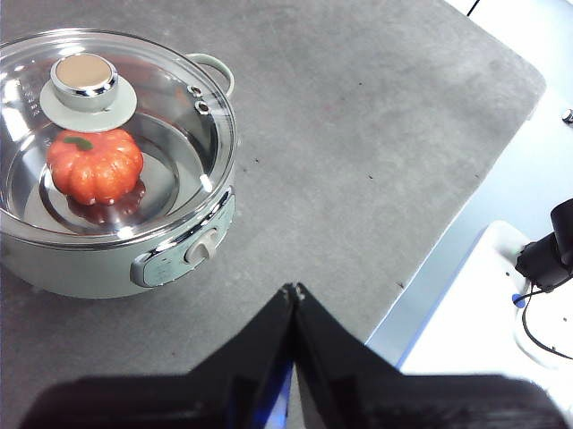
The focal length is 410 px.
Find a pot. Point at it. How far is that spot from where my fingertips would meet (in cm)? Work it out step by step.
Where the fingertips would meet: pixel (292, 296), depth ≈ 13.3 cm
Pot: pixel (179, 260), depth ≈ 37.1 cm
Ahead = object depth − fingertip depth = 37.1 − 13.3 = 23.8 cm
Right of the fingertips ≈ -10.3 cm
Down from the fingertips ≈ 1.5 cm
Straight-line distance = √(ahead² + right² + down²) = √(23.8² + (-10.3)² + 1.5²) = 26.0 cm
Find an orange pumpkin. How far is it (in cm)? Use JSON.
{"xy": [95, 164], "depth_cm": 36.2}
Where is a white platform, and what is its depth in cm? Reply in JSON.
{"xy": [475, 331], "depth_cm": 49.2}
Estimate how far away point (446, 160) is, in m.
0.633
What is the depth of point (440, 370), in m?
0.460
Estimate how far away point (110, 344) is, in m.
0.409
